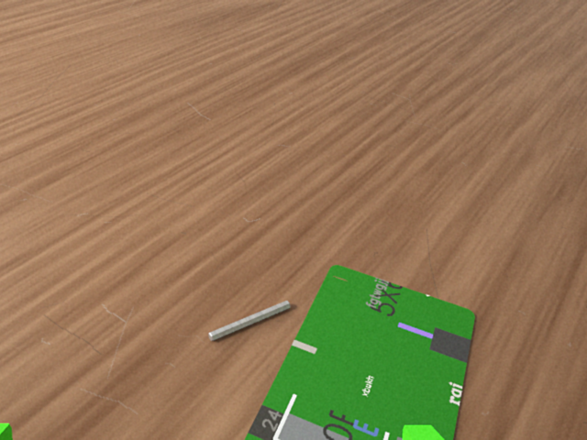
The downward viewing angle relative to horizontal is 38 degrees.
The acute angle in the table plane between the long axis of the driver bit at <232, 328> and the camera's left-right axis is 35 degrees.
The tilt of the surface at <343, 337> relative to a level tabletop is 0 degrees.
